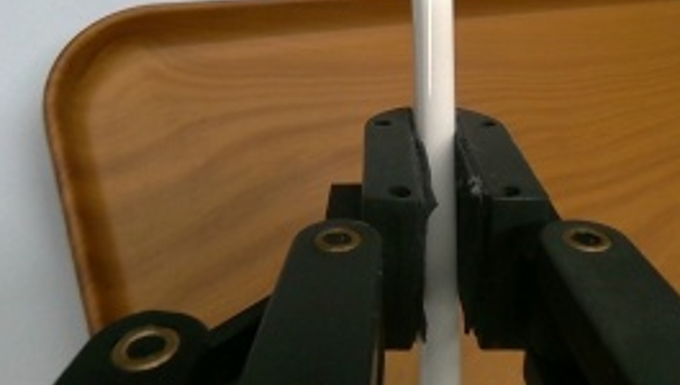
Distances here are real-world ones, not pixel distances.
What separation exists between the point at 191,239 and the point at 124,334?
85mm

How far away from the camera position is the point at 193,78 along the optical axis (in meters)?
0.168

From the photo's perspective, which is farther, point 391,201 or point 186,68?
point 186,68

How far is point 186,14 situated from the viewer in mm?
165

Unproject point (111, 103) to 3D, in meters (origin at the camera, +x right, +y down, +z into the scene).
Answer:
(-0.062, -0.024, 0.157)

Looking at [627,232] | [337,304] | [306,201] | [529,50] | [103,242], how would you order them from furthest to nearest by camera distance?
[529,50] > [627,232] > [306,201] > [103,242] > [337,304]

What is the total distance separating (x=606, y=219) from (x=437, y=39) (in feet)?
0.437

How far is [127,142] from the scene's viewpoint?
0.507 ft

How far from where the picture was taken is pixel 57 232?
0.478ft

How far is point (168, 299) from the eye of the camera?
14.3cm

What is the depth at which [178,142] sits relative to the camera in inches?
6.26

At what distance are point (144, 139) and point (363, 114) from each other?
67 millimetres

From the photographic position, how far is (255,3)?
17.3cm

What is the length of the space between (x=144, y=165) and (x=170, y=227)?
0.018 m

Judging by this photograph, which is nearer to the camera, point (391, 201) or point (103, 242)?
point (391, 201)

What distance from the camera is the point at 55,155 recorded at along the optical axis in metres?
0.138

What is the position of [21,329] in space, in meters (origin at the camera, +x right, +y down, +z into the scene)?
(-0.072, 0.031, 0.135)

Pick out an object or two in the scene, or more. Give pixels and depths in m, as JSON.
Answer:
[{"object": "white chopstick", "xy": [434, 42], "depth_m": 0.099}]
